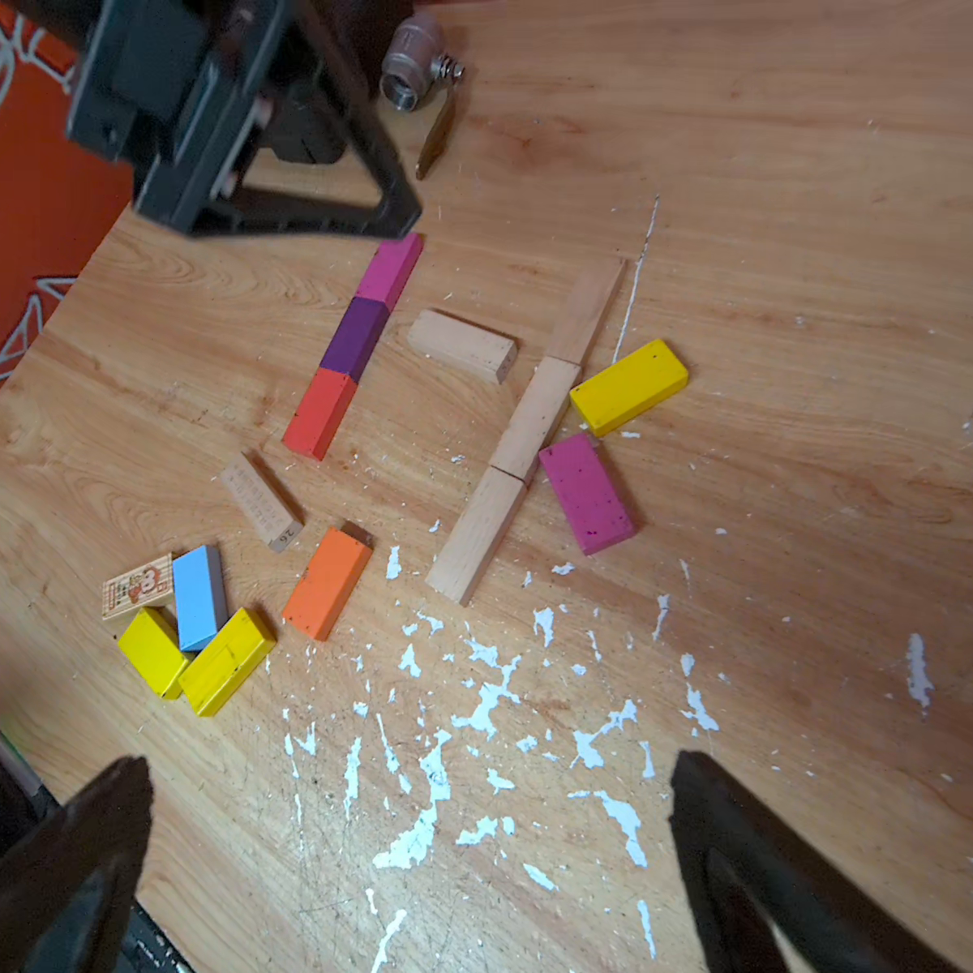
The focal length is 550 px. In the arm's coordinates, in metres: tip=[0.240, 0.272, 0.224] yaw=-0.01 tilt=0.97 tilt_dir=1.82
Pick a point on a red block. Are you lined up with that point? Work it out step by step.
Red block: pixel (312, 427)
Where the gripper would land if lowered straight down: (562, 771)
Gap right in the picture ≈ -0.148 m
Gap up in the picture ≈ 0.203 m
Picture right, in the arm's axes = (cos(yaw), sin(yaw)) = (cos(-0.01), sin(-0.01)) = (1.000, -0.010)
Picture up, in the arm's axes = (-sin(yaw), cos(yaw)) = (0.010, 1.000)
Move = gap right · picture right + gap up · picture up = -0.148 · (1.000, -0.010) + 0.203 · (0.010, 1.000) = (-0.146, 0.204) m
Target = tip + move = (0.240, 0.272) + (-0.146, 0.204) = (0.094, 0.476) m
Length of the move = √((-0.146)² + 0.204²) = 0.251 m
Lined up (within 0.02 m)? 0.251 ≥ 0.02, so no
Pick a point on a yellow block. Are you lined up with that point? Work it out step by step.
Yellow block: pixel (636, 383)
Where the gripper would land if lowered straight down: (562, 771)
Gap right in the picture ≈ 0.066 m
Gap up in the picture ≈ 0.189 m
Picture right, in the arm's axes = (cos(yaw), sin(yaw)) = (cos(-0.01), sin(-0.01)) = (1.000, -0.010)
Picture up, in the arm's axes = (-sin(yaw), cos(yaw)) = (0.010, 1.000)
Move = gap right · picture right + gap up · picture up = 0.066 · (1.000, -0.010) + 0.189 · (0.010, 1.000) = (0.068, 0.188) m
Target = tip + move = (0.240, 0.272) + (0.068, 0.188) = (0.308, 0.460) m
Length of the move = √(0.068² + 0.188²) = 0.200 m
Lined up (within 0.02 m)? 0.200 ≥ 0.02, so no
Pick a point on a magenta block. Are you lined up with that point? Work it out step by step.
Magenta block: pixel (588, 498)
Where the gripper would land if lowered straight down: (562, 771)
Gap right in the picture ≈ 0.031 m
Gap up in the picture ≈ 0.126 m
Picture right, in the arm's axes = (cos(yaw), sin(yaw)) = (cos(-0.01), sin(-0.01)) = (1.000, -0.010)
Picture up, in the arm's axes = (-sin(yaw), cos(yaw)) = (0.010, 1.000)
Move = gap right · picture right + gap up · picture up = 0.031 · (1.000, -0.010) + 0.126 · (0.010, 1.000) = (0.032, 0.126) m
Target = tip + move = (0.240, 0.272) + (0.032, 0.126) = (0.272, 0.398) m
Length of the move = √(0.032² + 0.126²) = 0.130 m
Lined up (within 0.02 m)? 0.130 ≥ 0.02, so no
